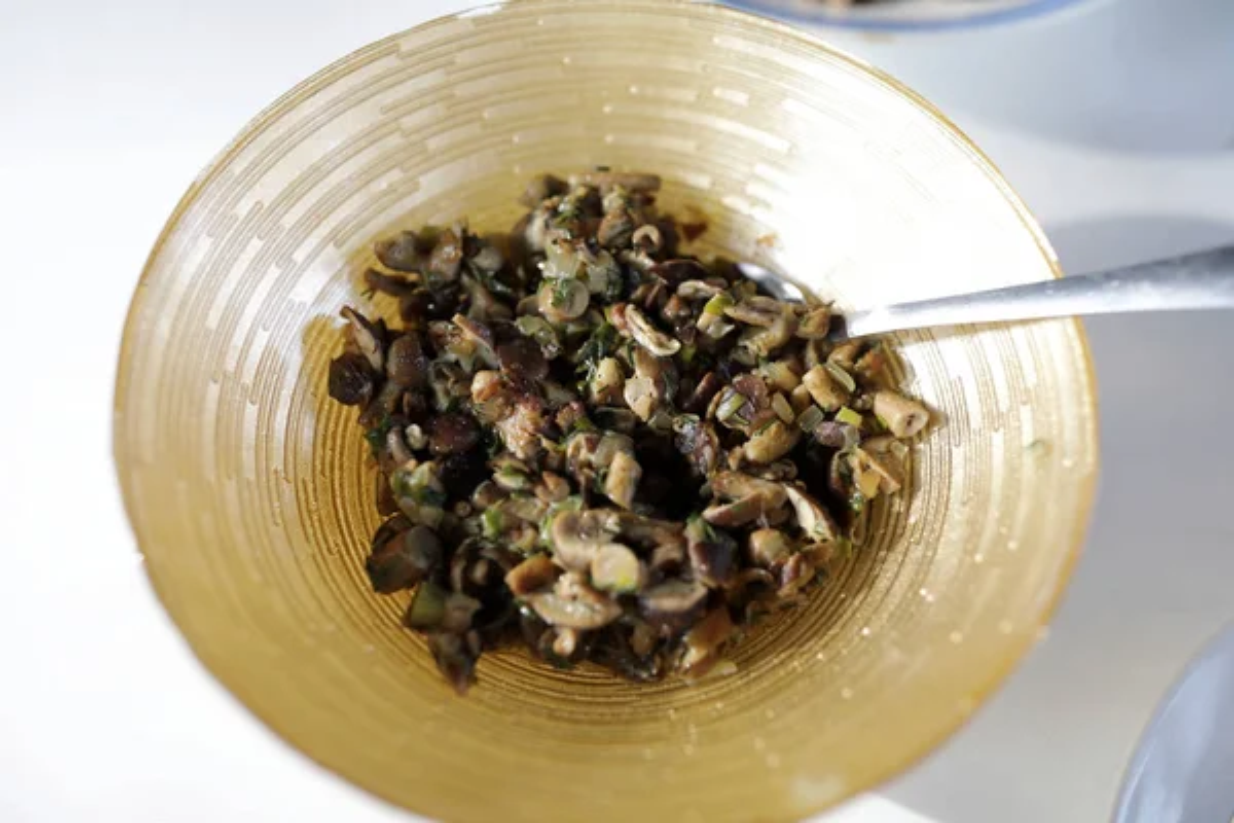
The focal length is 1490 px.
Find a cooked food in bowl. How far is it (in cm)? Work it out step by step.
Pixel: (605, 435)
Opposite edges: (330, 377), (893, 492)
Size in pixels = √((893 - 330)² + (492 - 377)²) = 575 px
True size ≈ 12.0 cm
Distance from the camera = focal length · true size / size in pixels = 1490 · 12.0 / 575 = 31.1 cm
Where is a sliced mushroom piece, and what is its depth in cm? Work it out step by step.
Pixel: (574, 610)
Opposite edges: (527, 601), (620, 616)
Size in pixels = √((620 - 527)² + (616 - 601)²) = 94 px
True size ≈ 1.8 cm
Distance from the camera = focal length · true size / size in pixels = 1490 · 1.8 / 94 = 28.5 cm
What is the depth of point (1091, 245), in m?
0.371
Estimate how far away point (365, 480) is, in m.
0.323
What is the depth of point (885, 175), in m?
0.322
